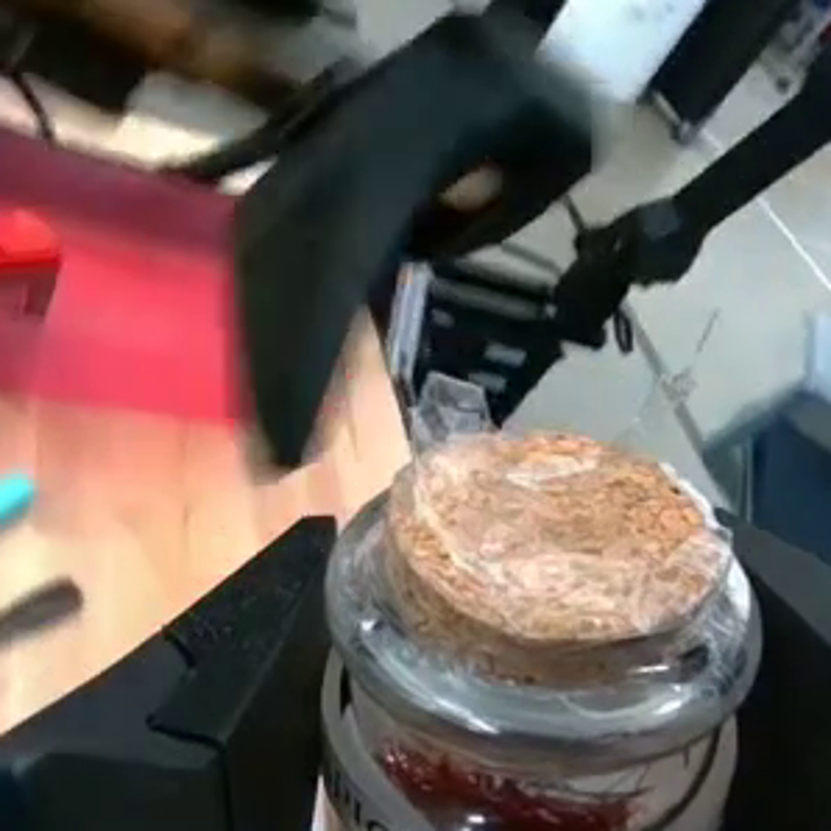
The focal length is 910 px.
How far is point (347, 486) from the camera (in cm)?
64.6
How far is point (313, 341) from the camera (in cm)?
14.0
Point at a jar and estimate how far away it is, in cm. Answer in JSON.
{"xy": [539, 595], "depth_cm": 7.4}
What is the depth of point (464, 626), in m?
0.07
